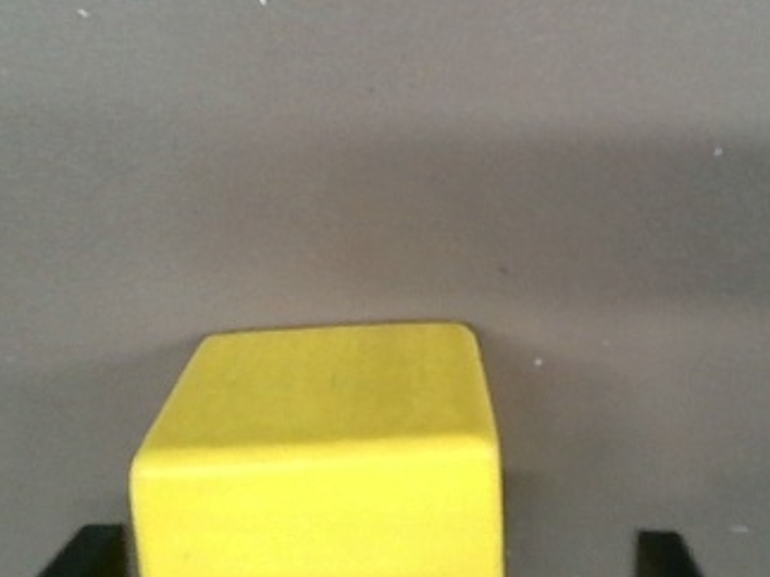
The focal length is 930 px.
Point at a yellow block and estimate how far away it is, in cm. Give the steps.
Pixel: (315, 468)
Endpoints: (140, 551), (502, 529)
Apparent size = √((502 - 140)² + (551 - 529)²) = 363 px
Physical size ≈ 4.9 cm
Depth = focal length × physical size / apparent size = 930 × 4.9 / 363 = 12.6 cm
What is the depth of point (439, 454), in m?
0.123
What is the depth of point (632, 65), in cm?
15.9
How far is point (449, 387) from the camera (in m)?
0.142
